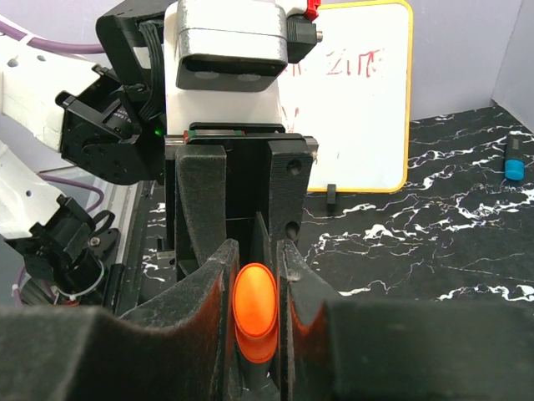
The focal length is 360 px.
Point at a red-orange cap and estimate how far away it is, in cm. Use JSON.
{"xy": [255, 311], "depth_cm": 11.8}
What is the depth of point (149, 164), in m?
0.265
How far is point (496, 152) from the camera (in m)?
0.627
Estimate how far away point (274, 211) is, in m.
0.177
